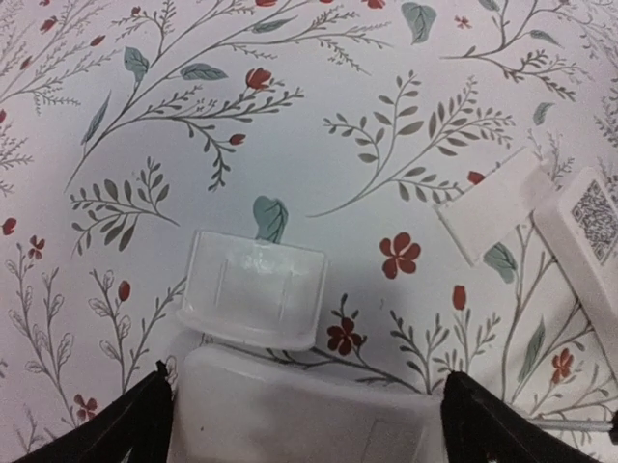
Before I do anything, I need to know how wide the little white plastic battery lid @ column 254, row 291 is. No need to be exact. 2 in
